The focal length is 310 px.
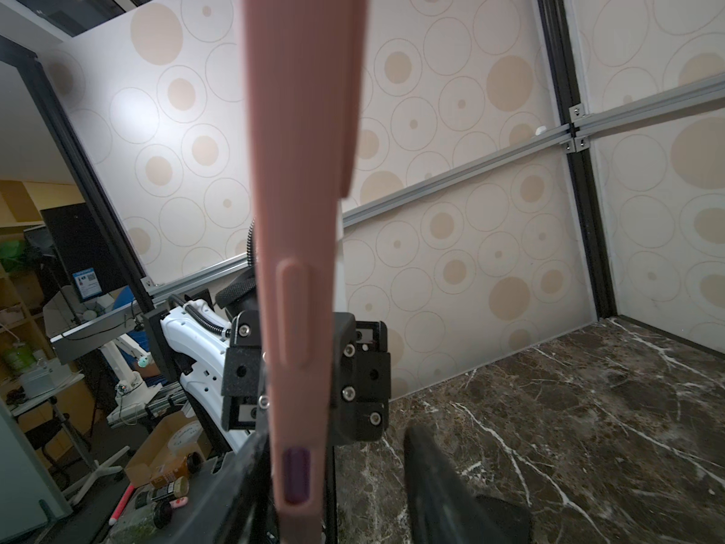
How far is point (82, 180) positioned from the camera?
1.952 ft

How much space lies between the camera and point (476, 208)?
741mm

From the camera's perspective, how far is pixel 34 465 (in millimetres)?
1744

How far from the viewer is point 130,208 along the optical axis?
0.64m

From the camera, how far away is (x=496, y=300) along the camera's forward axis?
31.24 inches

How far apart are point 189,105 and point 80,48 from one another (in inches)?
8.99

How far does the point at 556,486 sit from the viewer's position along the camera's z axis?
46.3cm

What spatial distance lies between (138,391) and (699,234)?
65.51 inches

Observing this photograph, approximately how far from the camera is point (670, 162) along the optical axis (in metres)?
0.58

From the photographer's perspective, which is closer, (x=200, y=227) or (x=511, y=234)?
(x=200, y=227)

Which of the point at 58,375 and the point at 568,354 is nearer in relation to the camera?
the point at 568,354

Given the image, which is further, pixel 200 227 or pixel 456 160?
pixel 456 160

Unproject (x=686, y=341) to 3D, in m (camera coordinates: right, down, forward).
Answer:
(0.618, 0.125, 0.638)

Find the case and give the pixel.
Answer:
(299,236)

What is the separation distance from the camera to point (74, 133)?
23.22 inches

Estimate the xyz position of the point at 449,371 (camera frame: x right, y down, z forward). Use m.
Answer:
(0.221, 0.240, 0.813)

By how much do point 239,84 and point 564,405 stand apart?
34.04 inches

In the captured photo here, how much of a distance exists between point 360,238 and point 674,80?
581 millimetres
